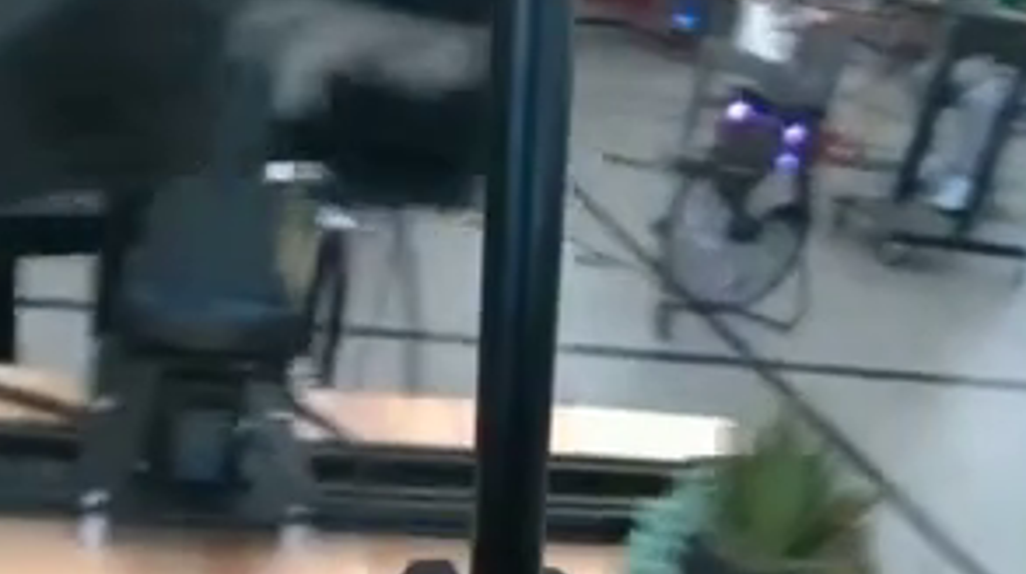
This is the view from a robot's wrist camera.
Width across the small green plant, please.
around 74 mm

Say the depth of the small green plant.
around 542 mm

